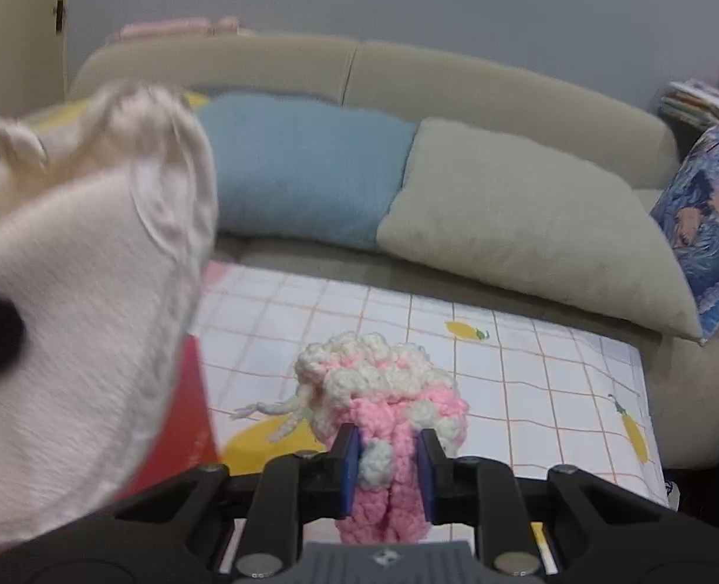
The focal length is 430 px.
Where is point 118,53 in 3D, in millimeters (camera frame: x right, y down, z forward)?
(-823, -823, 1164)

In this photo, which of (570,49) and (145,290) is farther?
(570,49)

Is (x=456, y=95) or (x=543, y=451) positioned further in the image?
(x=456, y=95)

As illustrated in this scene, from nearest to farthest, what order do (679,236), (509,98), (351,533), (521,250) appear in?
1. (351,533)
2. (521,250)
3. (679,236)
4. (509,98)

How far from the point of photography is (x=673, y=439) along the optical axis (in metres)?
0.565

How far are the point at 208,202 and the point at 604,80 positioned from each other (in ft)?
4.717

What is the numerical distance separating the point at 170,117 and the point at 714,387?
2.537 feet

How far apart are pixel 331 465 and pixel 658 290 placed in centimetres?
54.2

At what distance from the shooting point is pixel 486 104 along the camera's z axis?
1.071 metres

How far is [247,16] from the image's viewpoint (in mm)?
1210

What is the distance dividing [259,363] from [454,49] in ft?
3.884

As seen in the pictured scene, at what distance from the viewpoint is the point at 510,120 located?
1.069 meters

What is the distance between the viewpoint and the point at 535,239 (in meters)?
0.489

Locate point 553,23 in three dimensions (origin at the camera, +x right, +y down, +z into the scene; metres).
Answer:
(0.568, -0.840, 1.063)

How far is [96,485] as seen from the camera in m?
0.086

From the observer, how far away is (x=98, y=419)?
0.289 feet

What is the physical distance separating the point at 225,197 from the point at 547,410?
17.83 inches

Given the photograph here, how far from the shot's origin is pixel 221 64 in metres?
1.137

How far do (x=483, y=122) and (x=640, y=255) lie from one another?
28.00 inches

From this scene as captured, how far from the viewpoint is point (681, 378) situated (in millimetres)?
531

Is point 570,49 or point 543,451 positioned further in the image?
point 570,49

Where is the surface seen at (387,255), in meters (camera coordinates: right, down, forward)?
(0.036, -0.048, 0.571)

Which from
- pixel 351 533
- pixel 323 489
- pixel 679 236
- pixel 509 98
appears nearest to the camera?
pixel 323 489
